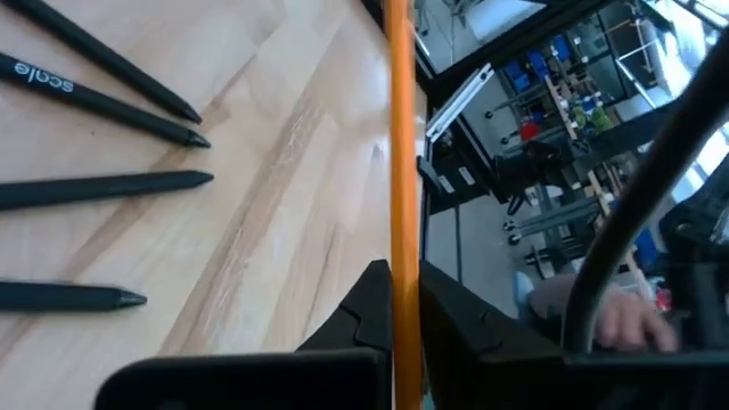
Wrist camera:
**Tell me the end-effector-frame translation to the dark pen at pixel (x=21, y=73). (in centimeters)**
left: 14.7 cm; up: 5.6 cm; forward: 5.7 cm

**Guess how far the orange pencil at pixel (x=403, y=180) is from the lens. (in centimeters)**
9.7 cm

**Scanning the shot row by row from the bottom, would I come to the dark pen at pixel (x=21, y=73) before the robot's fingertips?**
no

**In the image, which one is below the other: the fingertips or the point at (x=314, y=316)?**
the point at (x=314, y=316)

